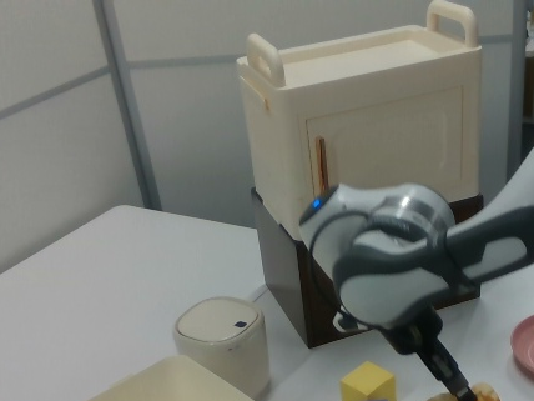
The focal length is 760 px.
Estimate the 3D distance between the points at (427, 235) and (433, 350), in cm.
19.9
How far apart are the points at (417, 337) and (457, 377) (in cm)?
7.1
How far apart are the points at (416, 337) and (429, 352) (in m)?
0.03
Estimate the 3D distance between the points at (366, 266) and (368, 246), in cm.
2.8
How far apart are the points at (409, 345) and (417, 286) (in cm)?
20.9
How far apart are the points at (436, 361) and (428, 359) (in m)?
0.01
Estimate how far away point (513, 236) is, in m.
0.69
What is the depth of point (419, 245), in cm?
75.1
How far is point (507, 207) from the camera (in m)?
0.69
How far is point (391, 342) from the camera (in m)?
0.97
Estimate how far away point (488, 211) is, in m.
0.71
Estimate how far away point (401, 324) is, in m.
0.81
